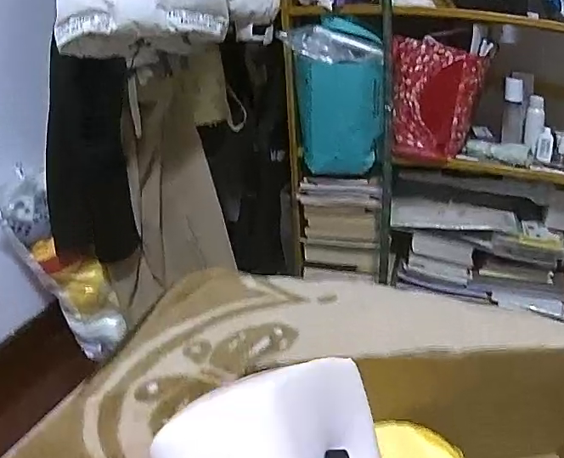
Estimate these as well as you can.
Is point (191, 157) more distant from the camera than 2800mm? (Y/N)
N

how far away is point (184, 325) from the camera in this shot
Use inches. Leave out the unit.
22.3

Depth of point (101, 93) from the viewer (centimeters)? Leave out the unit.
98.1

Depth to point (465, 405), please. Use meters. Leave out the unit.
0.309

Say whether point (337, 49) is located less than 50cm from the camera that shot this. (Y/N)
N

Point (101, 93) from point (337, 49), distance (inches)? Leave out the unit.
18.5

